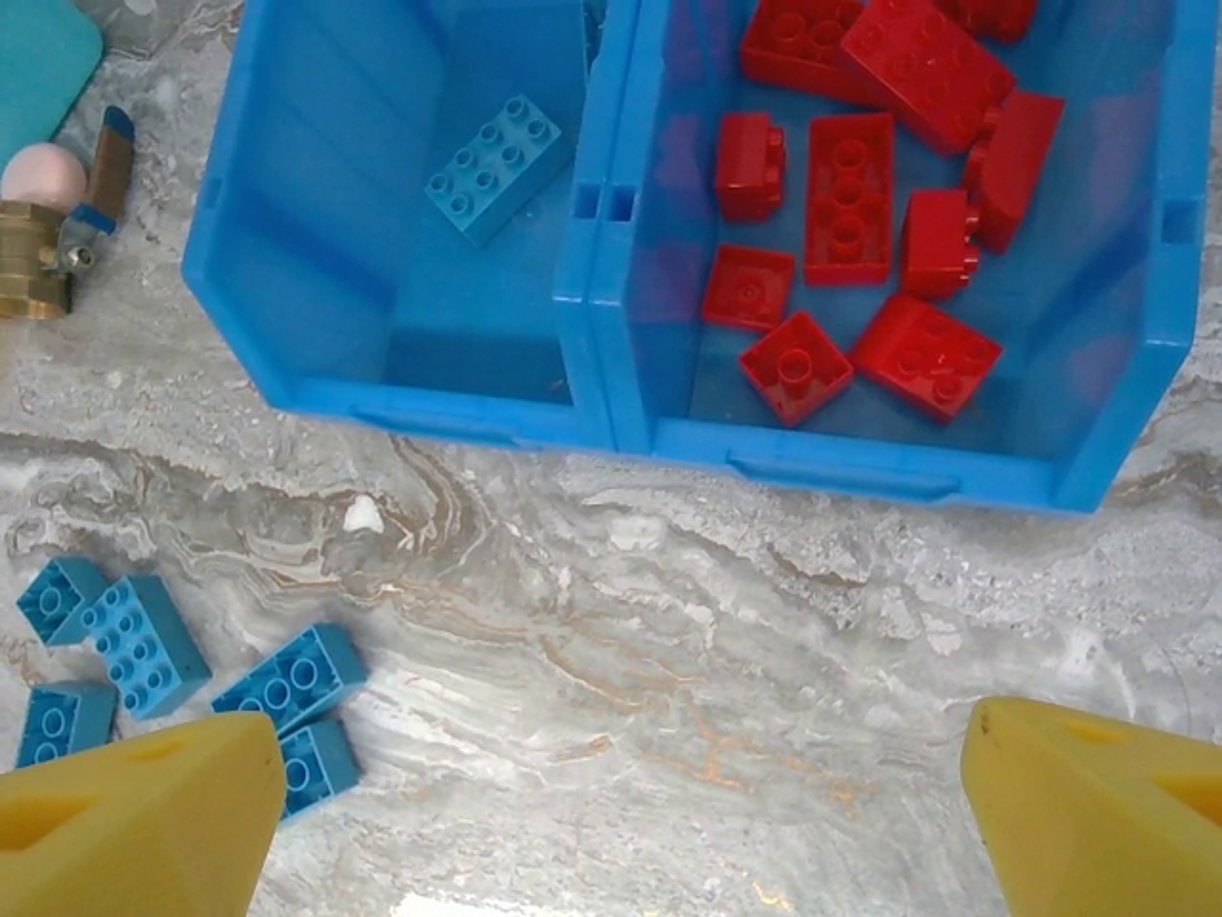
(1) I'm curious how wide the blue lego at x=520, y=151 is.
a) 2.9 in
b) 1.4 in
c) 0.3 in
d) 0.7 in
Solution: b
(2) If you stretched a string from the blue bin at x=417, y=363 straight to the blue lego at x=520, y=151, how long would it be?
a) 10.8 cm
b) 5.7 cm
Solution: a
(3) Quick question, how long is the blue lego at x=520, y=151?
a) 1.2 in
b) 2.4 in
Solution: b
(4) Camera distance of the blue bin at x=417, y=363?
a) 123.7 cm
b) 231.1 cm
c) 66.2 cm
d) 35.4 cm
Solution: d
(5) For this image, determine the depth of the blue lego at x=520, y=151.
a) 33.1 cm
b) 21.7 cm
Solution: a
